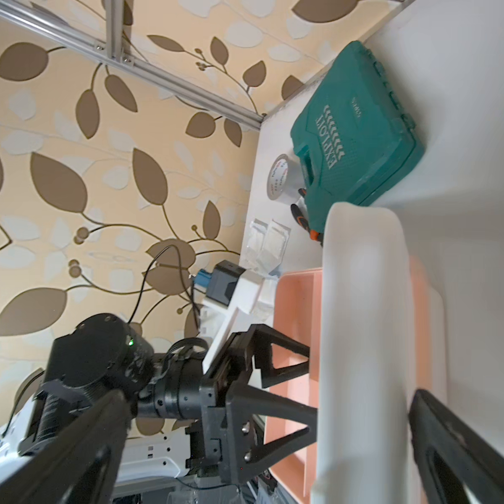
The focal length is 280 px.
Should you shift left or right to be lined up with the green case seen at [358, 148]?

Right, no doubt.

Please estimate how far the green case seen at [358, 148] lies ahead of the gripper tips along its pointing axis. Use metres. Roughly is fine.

0.35 m.

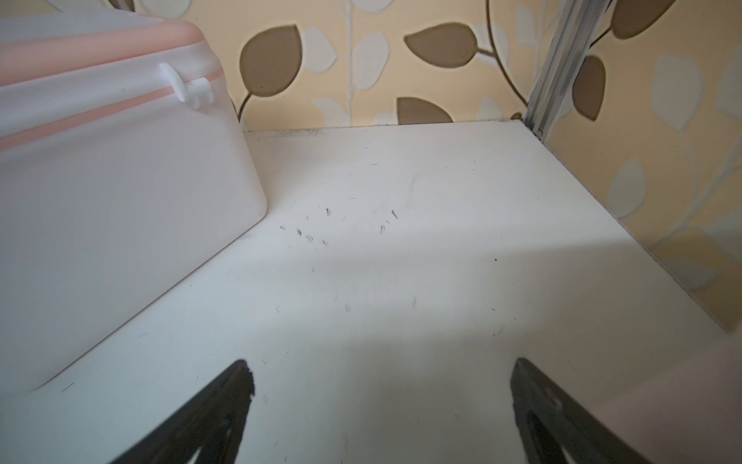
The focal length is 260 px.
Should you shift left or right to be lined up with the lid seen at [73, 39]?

Left, no doubt.

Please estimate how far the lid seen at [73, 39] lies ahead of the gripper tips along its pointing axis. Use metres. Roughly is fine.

0.10 m.

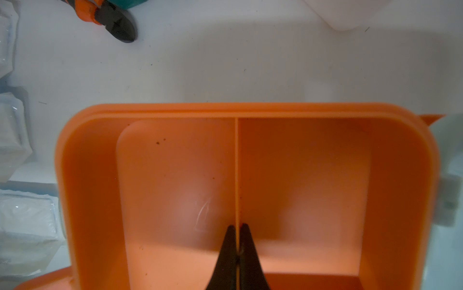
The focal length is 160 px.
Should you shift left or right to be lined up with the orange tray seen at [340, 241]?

Right, no doubt.

